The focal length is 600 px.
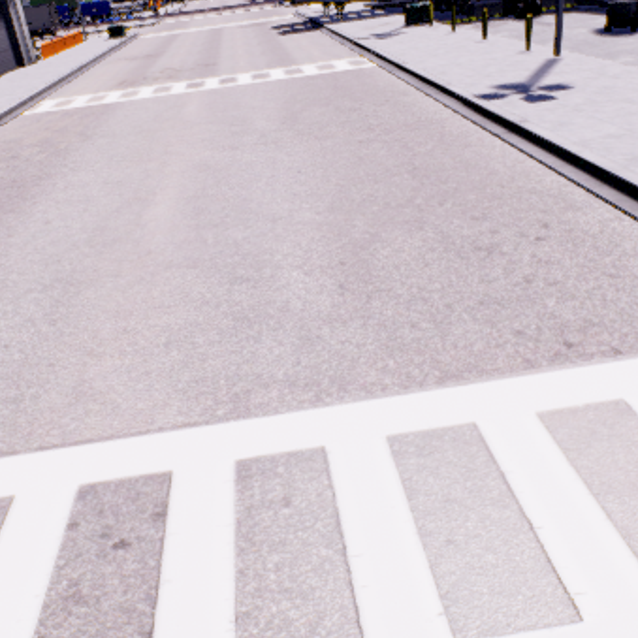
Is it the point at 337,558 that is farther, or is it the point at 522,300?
the point at 522,300

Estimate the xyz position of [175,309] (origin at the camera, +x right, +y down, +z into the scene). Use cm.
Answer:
(-195, -16, 811)

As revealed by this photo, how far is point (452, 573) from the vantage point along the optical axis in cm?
459

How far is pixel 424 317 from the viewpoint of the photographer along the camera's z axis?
24.2ft

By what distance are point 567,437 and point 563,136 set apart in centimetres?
847

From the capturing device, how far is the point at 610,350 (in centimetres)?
652

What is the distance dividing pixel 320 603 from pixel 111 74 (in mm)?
32105

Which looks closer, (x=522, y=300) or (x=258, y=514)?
(x=258, y=514)

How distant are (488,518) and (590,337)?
276cm

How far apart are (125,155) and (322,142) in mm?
5368

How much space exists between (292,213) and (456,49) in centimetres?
1645

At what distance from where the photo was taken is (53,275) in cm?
942

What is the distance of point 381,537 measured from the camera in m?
4.88

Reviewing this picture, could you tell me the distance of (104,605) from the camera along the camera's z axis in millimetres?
4600

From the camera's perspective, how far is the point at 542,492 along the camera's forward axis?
511 cm

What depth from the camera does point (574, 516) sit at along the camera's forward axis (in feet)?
16.1

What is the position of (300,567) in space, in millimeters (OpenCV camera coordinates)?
(-153, 1776, 4723)

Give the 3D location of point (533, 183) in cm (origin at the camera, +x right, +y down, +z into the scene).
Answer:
(381, -247, 1072)

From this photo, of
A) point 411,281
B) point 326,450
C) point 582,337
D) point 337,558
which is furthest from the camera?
point 411,281

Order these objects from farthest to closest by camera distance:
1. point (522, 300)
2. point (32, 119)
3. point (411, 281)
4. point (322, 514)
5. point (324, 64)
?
point (324, 64)
point (32, 119)
point (411, 281)
point (522, 300)
point (322, 514)

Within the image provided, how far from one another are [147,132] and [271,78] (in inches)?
324

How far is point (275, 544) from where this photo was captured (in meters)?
4.90

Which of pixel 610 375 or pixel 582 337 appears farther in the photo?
pixel 582 337
